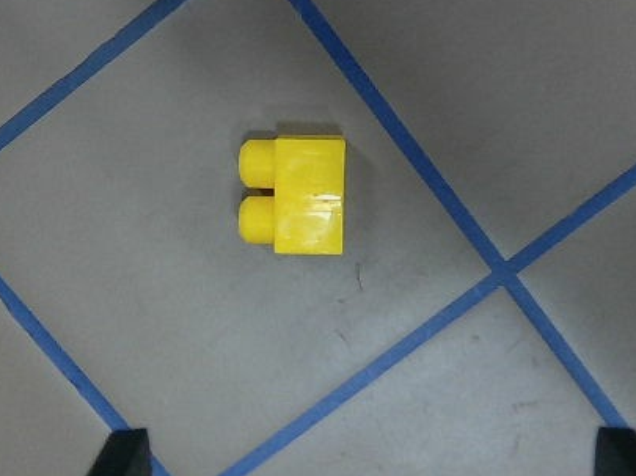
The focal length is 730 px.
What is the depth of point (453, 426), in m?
0.44
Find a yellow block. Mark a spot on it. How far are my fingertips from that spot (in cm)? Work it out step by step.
Where the fingertips would meet: at (376, 441), depth: about 16.0 cm
Yellow block: at (300, 168), depth: about 38.7 cm
Forward = object depth - fingertip depth = 38.7 - 16.0 = 22.7 cm
Right of the fingertips: about -2.3 cm
Down from the fingertips: about -6.4 cm
Distance = sqrt(forward^2 + right^2 + down^2) = sqrt(22.7^2 + (-2.3)^2 + (-6.4)^2) = 23.7 cm
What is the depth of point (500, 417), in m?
0.44
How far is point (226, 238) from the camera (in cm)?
42.3
